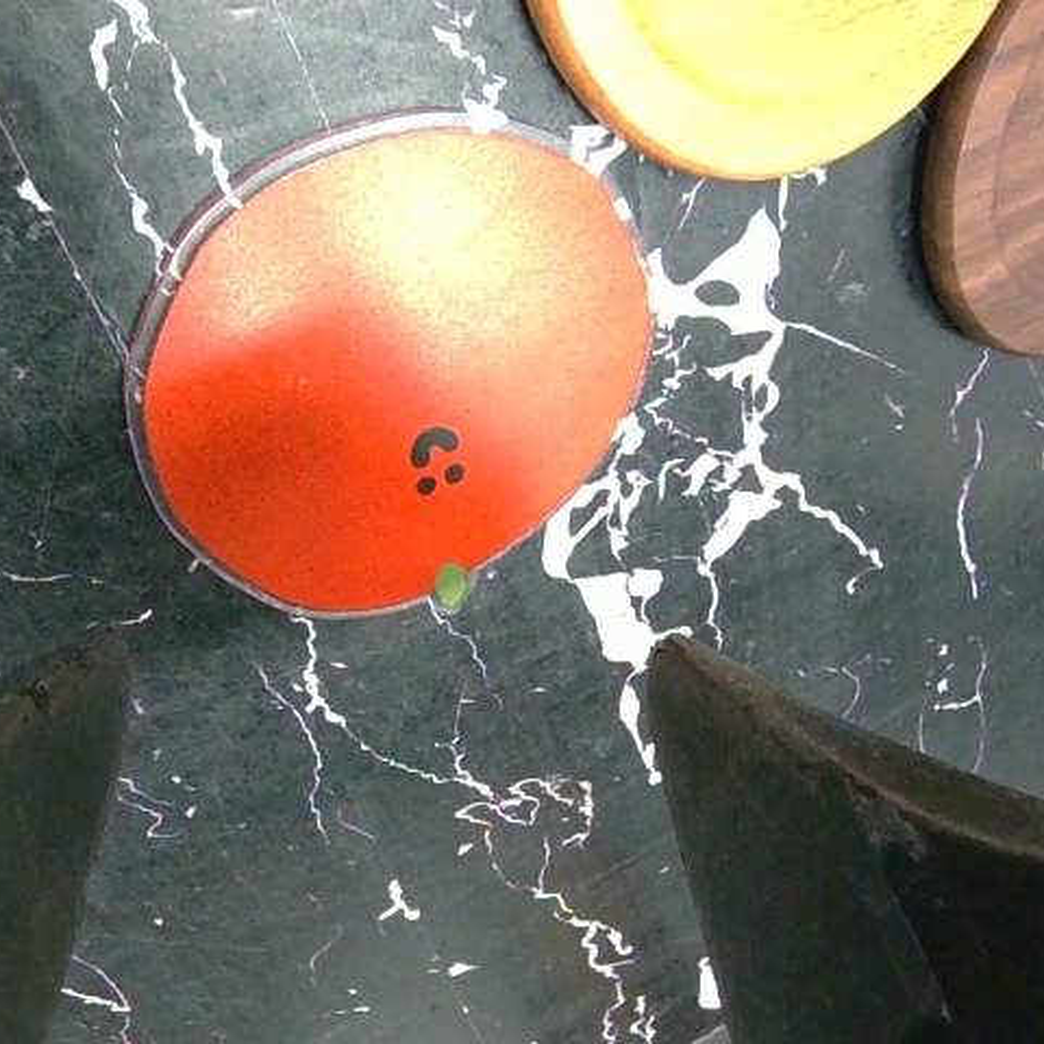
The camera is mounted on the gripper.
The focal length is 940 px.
**The black-rimmed orange coaster at 394,331: how wide?**
8.6 cm.

